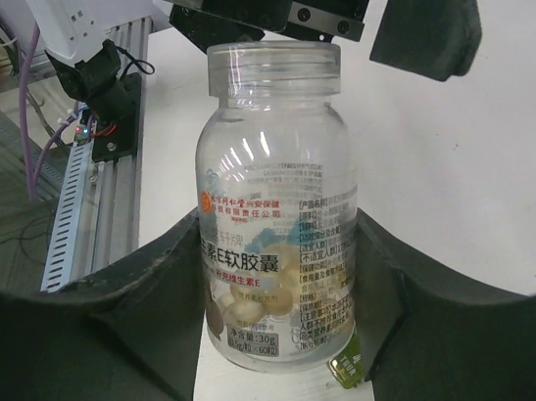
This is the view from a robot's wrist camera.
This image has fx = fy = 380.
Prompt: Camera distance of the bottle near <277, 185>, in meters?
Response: around 0.099 meters

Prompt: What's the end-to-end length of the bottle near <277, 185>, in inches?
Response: around 3.5 inches

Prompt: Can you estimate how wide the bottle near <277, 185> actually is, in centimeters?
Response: around 4.7 centimeters

